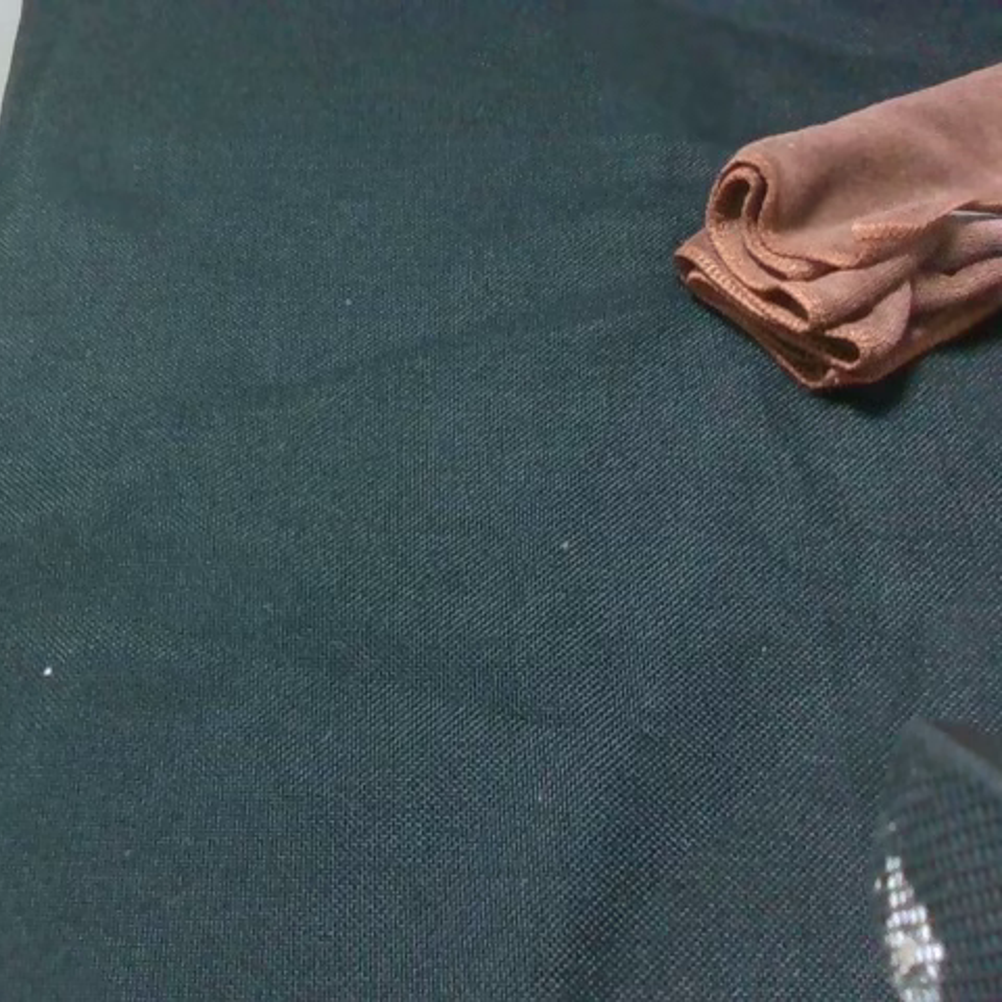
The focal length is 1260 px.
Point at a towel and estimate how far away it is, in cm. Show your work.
Position in the image: (848, 253)
Edge pixels: (825, 123), (903, 366)
Apparent span = √((903 − 825)² + (366 − 123)²) = 255 px
True span ≈ 8.6 cm
Depth = focal length × true span ÷ apparent span = 1260 × 8.6 ÷ 255 = 42.5 cm
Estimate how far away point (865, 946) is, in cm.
33.4
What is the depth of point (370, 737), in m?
0.373
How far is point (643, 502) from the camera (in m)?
0.410
